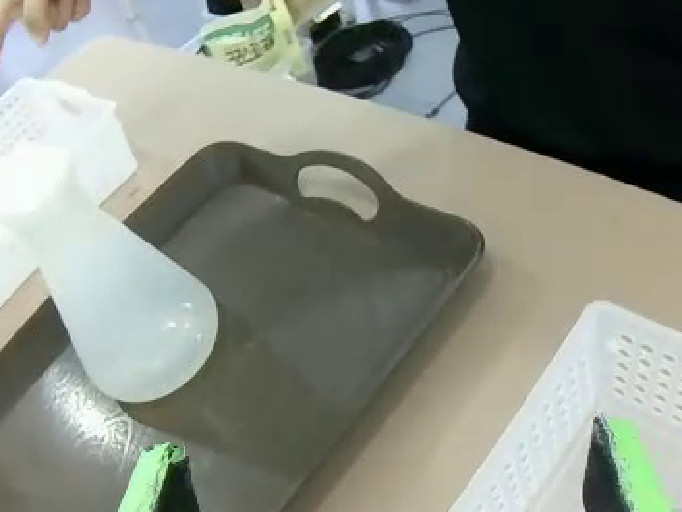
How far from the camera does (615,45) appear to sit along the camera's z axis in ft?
1.533

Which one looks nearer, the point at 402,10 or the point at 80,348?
the point at 80,348

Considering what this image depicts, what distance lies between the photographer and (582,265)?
1.441 ft

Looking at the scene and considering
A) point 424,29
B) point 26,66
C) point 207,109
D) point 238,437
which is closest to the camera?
point 238,437

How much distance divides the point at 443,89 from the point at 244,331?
5.672ft

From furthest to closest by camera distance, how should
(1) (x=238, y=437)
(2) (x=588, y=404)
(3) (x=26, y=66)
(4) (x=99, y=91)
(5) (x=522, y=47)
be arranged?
1. (3) (x=26, y=66)
2. (4) (x=99, y=91)
3. (5) (x=522, y=47)
4. (1) (x=238, y=437)
5. (2) (x=588, y=404)

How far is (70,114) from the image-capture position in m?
0.682

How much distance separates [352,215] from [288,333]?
0.354ft

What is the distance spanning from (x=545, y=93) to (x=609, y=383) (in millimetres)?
278

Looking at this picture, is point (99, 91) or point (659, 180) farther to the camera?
point (99, 91)

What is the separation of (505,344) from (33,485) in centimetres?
33.8

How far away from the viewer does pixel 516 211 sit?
0.485 meters

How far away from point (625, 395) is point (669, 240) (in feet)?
0.437

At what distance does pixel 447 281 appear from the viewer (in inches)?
18.10

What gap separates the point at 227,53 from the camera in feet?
6.554

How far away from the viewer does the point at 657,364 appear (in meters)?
0.321

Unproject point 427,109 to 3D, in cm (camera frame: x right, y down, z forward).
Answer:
(25.4, -43.5, 203.1)

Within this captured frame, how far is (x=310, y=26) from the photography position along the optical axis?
2.284 m

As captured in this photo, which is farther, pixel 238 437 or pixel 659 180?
pixel 659 180

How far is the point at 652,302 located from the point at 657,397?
8.6cm

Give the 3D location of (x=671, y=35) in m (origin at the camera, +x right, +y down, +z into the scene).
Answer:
(0.228, -0.157, 0.436)

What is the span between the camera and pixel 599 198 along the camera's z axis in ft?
1.549

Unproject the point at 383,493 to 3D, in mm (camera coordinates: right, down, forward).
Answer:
(23, 133, 376)
